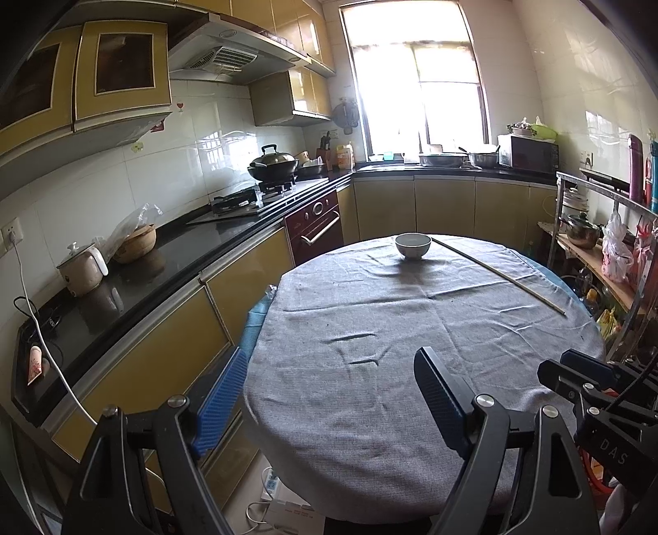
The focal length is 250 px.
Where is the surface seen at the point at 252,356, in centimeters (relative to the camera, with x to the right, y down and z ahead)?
(-15.1, 14.6, 47.3)

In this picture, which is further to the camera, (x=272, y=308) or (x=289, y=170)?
(x=289, y=170)

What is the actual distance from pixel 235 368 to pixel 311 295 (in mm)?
552

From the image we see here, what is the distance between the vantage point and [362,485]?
9.41 inches

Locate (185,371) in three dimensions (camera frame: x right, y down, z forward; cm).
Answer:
(-34.9, 21.5, 52.1)

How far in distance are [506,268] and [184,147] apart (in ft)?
4.774

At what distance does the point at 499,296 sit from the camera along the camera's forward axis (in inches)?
20.22

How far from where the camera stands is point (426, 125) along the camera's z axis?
1.797 m

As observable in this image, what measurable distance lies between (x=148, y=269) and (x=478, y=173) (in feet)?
5.957

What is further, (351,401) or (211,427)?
(351,401)

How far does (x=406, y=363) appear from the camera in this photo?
16.22 inches

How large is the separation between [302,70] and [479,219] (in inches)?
65.47

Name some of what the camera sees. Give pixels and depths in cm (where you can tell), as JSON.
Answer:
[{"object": "window", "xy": [415, 78]}, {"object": "round table", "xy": [370, 411], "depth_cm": 34.2}]

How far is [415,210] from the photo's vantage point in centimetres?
162.2

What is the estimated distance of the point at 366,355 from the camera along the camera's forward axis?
0.444m

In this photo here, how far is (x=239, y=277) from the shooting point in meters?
0.706

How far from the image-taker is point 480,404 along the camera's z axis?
2.71 inches

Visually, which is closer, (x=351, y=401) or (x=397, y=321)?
(x=351, y=401)
